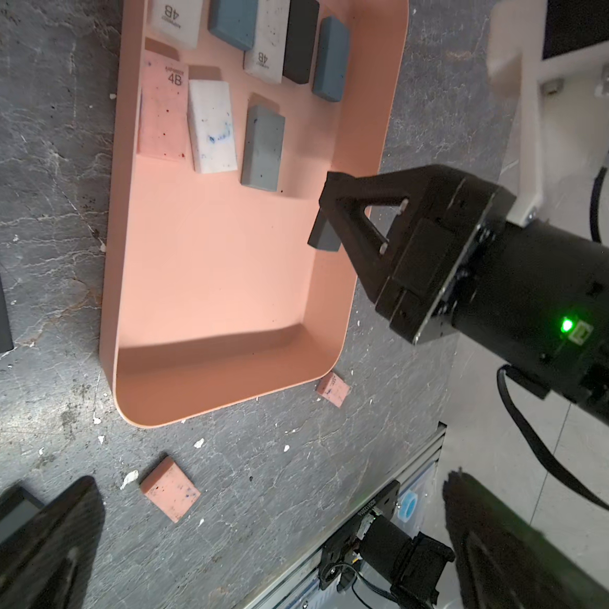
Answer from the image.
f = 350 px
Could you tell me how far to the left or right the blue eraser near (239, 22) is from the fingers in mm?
Left by 19 mm.
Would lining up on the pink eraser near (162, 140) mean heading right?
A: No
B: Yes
A: No
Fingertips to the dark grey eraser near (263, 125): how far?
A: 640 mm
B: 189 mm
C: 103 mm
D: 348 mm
B: 189 mm
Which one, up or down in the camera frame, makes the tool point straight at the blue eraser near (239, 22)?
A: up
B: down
A: up
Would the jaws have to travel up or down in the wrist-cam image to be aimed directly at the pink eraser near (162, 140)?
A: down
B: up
B: up
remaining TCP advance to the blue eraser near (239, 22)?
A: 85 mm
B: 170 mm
B: 170 mm
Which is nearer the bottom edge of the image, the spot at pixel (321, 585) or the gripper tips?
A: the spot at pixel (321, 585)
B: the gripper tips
A: the spot at pixel (321, 585)
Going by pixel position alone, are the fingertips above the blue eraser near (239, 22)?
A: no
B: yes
A: no
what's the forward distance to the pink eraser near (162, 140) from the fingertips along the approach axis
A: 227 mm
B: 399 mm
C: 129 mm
C: 129 mm
